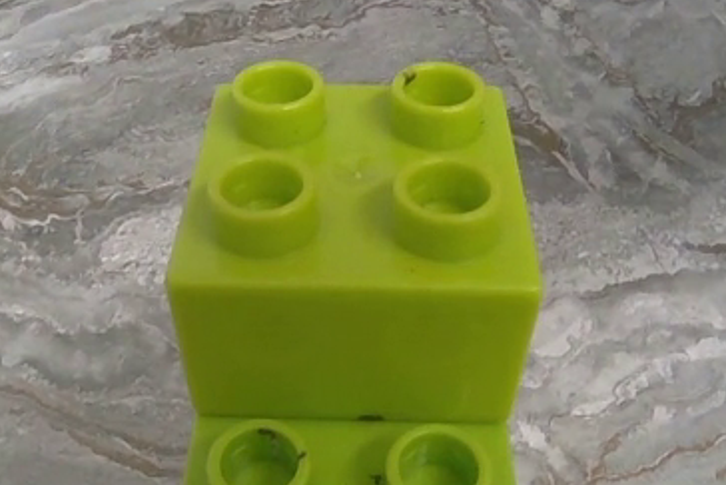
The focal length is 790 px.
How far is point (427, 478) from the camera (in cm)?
7.1
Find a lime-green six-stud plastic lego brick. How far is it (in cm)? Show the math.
Pixel: (358, 278)
Endpoints: (179, 237), (534, 244)
Size in the image = sqrt((534 - 179)**2 + (244 - 237)**2) = 355 px
Actual size ~ 3.0 cm
Distance from the camera = focal length * actual size / size in the image = 790 * 3.0 / 355 = 6.7 cm
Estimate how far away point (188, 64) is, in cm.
32.4
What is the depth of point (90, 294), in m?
0.251
